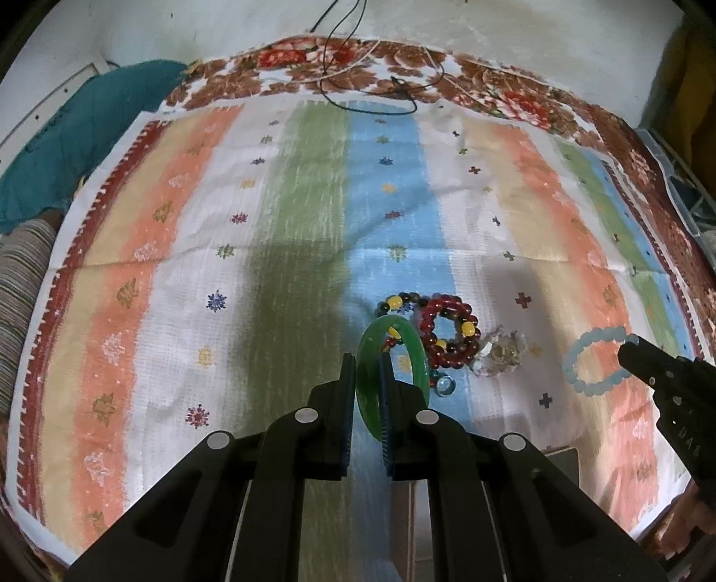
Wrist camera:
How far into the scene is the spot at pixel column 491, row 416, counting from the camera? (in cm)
The camera is 22 cm from the spot at pixel column 491, row 416.
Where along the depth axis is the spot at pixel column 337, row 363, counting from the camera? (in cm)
That's 24 cm.
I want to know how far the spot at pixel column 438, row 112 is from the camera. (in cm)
It's roughly 48 cm from the lens.
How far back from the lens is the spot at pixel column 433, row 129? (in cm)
Estimated at 45 cm.
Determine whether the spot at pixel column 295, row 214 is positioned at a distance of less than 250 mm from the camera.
No.
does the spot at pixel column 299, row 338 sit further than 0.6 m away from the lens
No.
